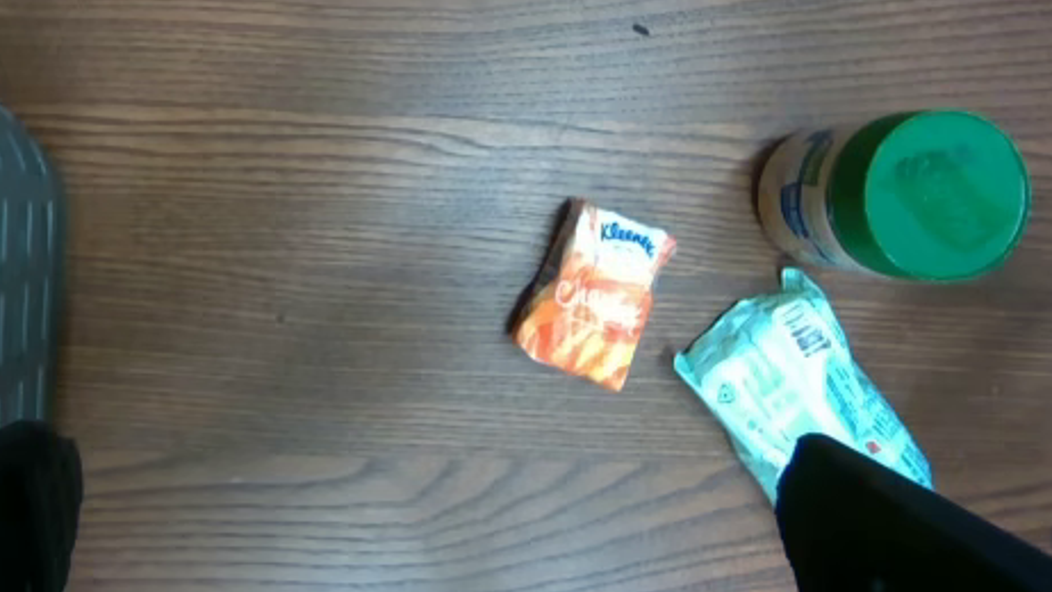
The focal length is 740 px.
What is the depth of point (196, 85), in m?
0.348
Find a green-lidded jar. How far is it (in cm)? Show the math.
Position in the image: (893, 194)
Edge pixels: (894, 114), (894, 276)
Span in the image = 276 - 114 = 162 px
Physical span ≈ 6.2 cm
Depth = focal length × physical span / span in the image = 740 × 6.2 / 162 = 28.3 cm
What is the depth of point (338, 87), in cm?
35.1
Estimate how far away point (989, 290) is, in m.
0.365
